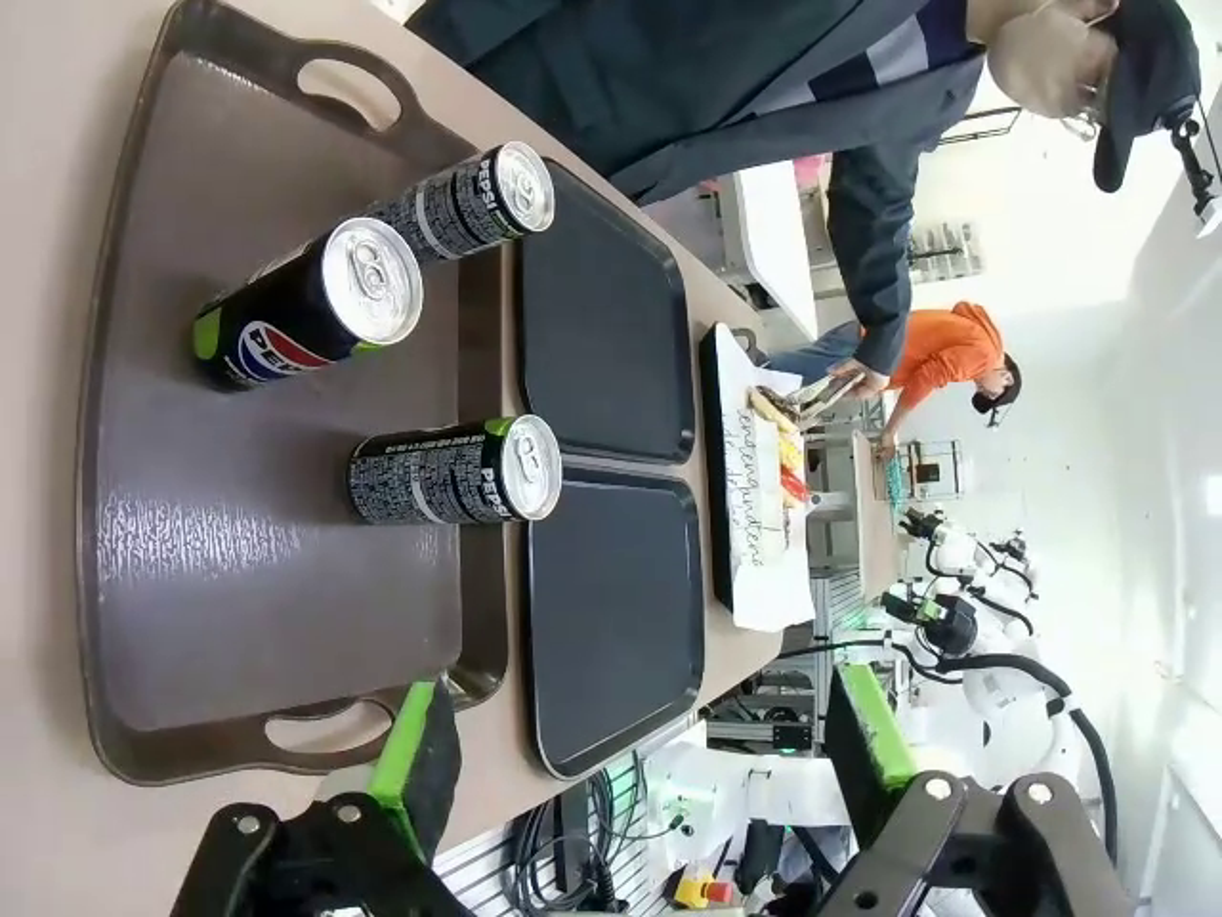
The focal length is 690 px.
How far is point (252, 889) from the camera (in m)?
0.075
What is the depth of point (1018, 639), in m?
0.883
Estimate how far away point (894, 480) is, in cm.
256.7
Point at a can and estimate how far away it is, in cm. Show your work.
Location: (459, 474)
Opposite edges: (450, 427), (459, 524)
Span in the image = sqrt((459 - 450)^2 + (524 - 427)^2) = 97 px
Real span ≈ 4.9 cm
Depth = focal length * real span / span in the image = 690 * 4.9 / 97 = 34.9 cm
